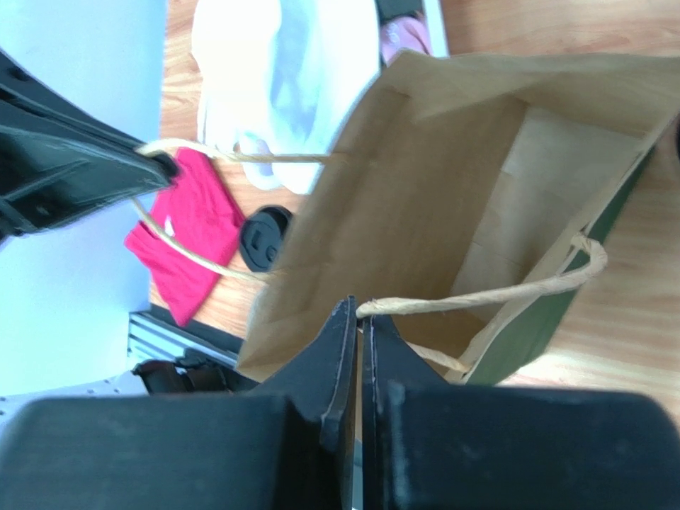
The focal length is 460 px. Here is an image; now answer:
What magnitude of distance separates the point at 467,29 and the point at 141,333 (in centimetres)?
79.3

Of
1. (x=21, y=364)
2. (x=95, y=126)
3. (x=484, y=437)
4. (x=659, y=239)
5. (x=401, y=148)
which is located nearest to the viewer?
(x=484, y=437)

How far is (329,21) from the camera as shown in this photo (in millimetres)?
392

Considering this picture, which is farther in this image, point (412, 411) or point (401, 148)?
point (401, 148)

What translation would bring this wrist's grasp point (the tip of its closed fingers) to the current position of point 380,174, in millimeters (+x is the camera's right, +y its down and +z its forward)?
(20, -69, 146)

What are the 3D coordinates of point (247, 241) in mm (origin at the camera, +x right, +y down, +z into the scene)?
(-107, -16, 538)

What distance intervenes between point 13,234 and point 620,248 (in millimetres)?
432

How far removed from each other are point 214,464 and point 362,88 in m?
0.39

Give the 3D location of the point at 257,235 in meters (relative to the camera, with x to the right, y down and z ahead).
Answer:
(-0.093, -0.022, 0.526)

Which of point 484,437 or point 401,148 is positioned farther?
point 401,148

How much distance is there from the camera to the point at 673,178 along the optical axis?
0.35m

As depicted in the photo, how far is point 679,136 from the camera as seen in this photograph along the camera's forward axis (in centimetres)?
31.5

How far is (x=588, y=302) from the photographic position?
398mm

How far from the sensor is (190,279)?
77.1cm

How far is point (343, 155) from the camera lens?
0.27 m

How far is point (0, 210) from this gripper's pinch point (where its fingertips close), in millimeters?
196

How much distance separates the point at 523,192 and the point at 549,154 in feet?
0.13

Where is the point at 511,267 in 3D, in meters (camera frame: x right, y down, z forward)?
(0.157, 0.011, 0.411)

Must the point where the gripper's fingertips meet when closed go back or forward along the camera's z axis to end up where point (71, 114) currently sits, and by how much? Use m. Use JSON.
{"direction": "forward", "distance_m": 0.063}

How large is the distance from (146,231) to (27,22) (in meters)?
0.37

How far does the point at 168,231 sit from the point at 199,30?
1.411 feet

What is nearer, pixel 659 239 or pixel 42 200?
pixel 42 200

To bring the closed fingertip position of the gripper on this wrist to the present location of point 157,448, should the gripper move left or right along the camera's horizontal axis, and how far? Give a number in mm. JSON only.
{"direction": "left", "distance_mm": 18}

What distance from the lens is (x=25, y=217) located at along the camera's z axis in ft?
0.75

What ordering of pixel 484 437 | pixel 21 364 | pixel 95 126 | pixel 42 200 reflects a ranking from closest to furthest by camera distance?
pixel 484 437
pixel 95 126
pixel 42 200
pixel 21 364

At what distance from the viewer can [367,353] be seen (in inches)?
3.78

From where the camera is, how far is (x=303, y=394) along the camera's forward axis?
0.08m
